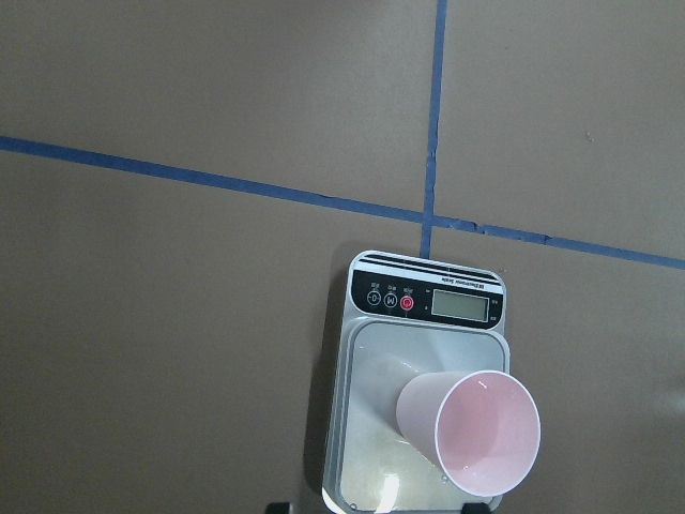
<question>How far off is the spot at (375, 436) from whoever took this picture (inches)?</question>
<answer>14.9 in</answer>
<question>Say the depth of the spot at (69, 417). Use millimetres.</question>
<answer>350 mm</answer>
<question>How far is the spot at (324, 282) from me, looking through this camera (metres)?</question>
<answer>0.416 m</answer>
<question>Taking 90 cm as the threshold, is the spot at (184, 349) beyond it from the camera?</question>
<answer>No</answer>
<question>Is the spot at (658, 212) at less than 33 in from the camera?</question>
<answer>Yes</answer>
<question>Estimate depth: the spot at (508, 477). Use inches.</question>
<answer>12.7 in</answer>
